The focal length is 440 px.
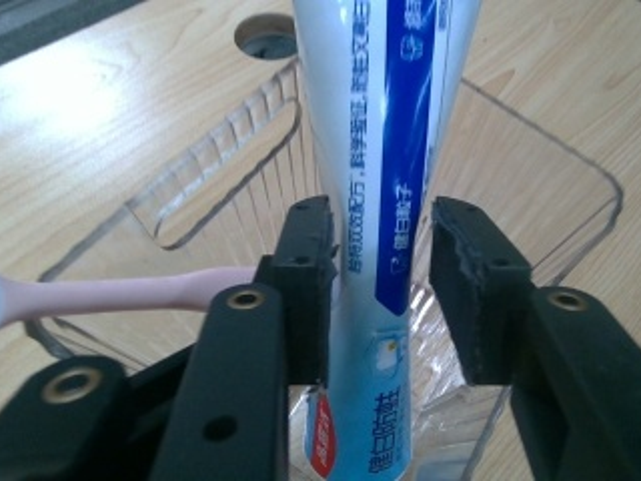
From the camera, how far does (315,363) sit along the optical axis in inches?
3.18

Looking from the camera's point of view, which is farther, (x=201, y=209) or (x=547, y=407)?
(x=201, y=209)

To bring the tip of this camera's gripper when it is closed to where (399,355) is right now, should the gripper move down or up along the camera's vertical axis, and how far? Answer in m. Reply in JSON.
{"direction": "down", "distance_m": 0.025}

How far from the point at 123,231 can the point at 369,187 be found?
0.164 metres

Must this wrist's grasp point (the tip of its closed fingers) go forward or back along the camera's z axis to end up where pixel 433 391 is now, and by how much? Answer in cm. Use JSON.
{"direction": "forward", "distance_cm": 7.3}

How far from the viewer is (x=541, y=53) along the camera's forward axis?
0.956 ft

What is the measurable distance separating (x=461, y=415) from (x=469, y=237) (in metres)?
0.122

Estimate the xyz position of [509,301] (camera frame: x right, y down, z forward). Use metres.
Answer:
(0.034, 0.011, 0.075)

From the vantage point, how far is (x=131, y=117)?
0.843 feet

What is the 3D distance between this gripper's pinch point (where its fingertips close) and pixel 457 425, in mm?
107

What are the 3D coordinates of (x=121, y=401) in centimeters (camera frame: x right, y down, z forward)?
(-2.6, 2.1, 6.0)

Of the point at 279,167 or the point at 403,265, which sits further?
the point at 279,167

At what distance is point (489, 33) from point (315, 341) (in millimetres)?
303

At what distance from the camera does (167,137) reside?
0.821 ft

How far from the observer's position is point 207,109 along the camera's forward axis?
0.261 metres

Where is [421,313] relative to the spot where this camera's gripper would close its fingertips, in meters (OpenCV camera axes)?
(0.029, 0.032, 0.089)

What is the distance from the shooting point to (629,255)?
216mm

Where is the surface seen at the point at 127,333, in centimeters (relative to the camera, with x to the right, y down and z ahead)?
(-8.3, 4.1, 19.6)

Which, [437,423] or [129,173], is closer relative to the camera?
[437,423]

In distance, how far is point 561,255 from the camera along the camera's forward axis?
215 mm

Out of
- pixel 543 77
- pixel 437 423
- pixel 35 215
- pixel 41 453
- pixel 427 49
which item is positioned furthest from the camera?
pixel 543 77

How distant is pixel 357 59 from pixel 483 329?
0.055 m

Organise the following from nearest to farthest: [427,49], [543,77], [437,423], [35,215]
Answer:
[427,49] < [437,423] < [35,215] < [543,77]

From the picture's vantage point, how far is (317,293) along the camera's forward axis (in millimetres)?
77

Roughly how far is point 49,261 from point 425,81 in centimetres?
20.1

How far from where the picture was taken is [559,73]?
282mm

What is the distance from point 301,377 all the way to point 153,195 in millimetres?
174
